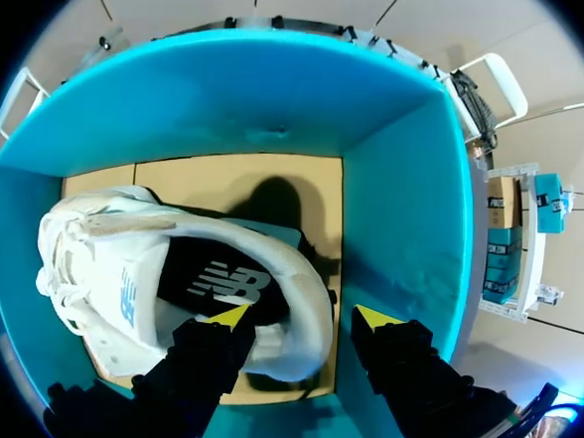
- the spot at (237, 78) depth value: 77 millimeters
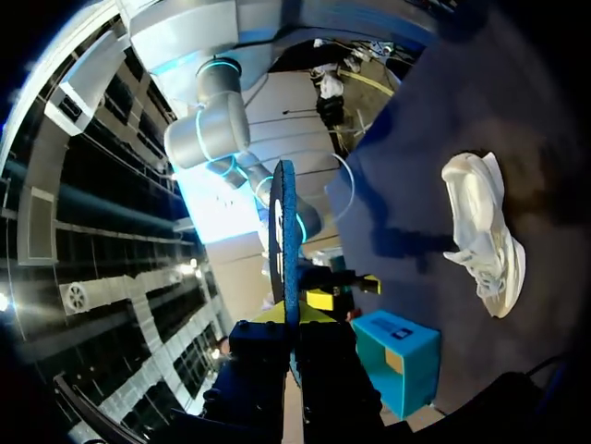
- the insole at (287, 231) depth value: 88 millimeters
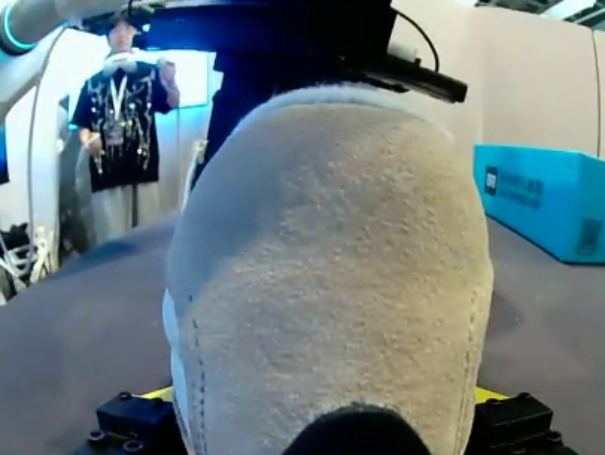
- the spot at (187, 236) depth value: 64 millimeters
